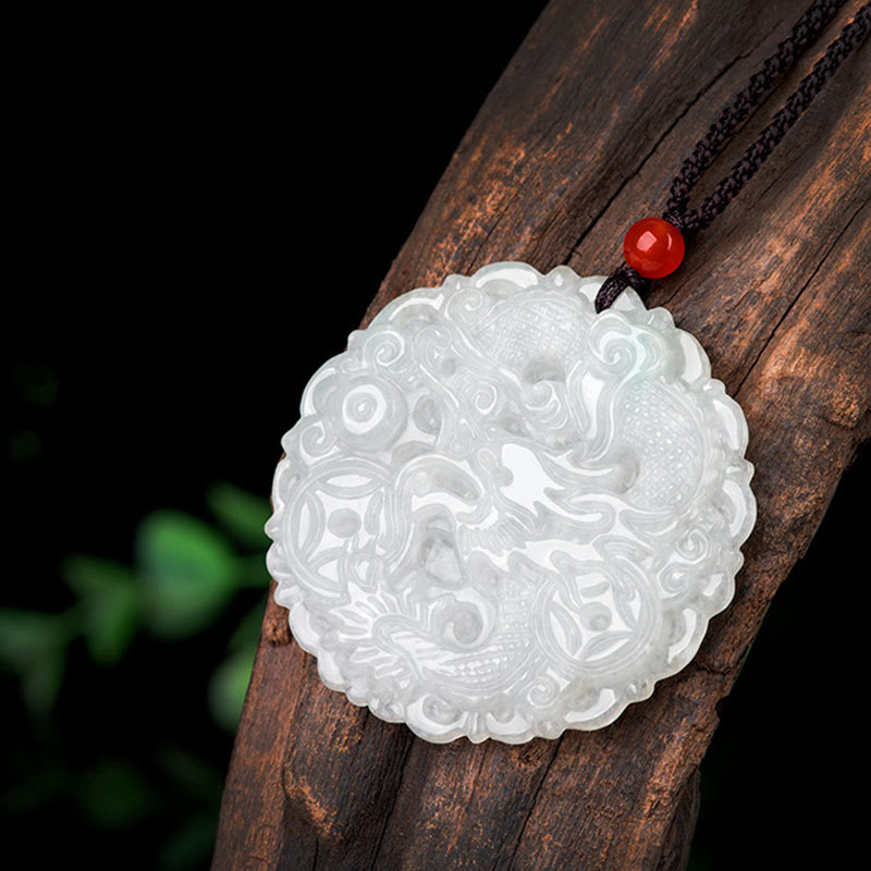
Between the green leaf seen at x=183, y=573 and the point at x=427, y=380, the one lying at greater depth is the green leaf seen at x=183, y=573.
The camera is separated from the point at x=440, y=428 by 16.1 cm.
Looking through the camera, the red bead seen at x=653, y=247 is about 16.3 cm away.
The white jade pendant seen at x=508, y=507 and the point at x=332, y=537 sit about 2.0 cm from each other.
